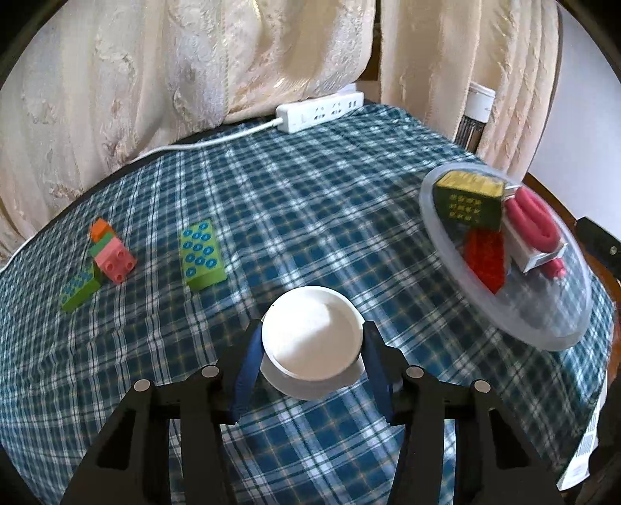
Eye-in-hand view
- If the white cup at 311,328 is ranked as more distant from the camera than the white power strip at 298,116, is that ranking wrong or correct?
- Wrong.
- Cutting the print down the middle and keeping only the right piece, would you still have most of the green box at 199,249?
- No.
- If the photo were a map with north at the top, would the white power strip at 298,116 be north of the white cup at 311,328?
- Yes.
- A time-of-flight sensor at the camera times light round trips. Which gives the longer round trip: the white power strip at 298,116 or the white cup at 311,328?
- The white power strip.
